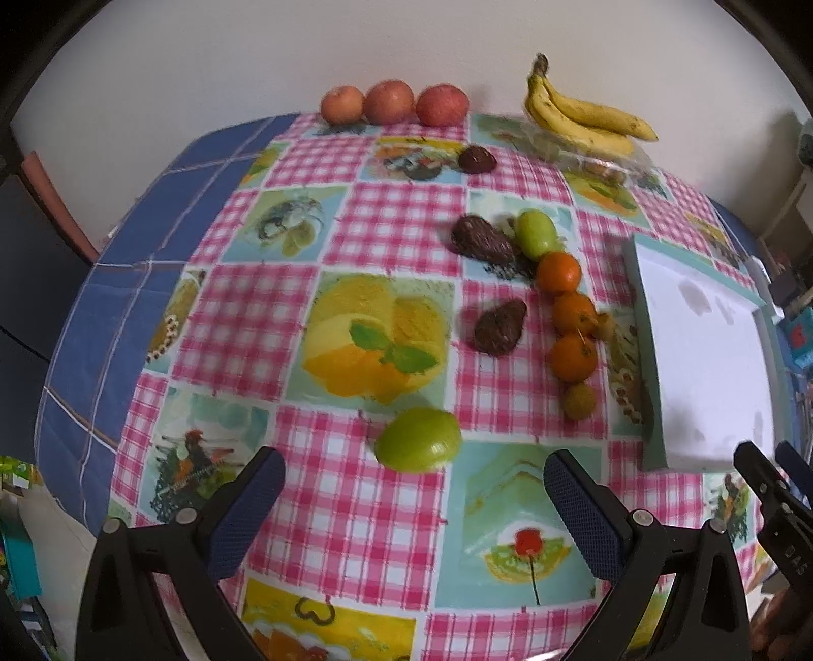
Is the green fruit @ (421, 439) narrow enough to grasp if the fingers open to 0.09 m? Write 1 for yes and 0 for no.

1

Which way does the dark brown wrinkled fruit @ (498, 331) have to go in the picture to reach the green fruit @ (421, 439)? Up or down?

down

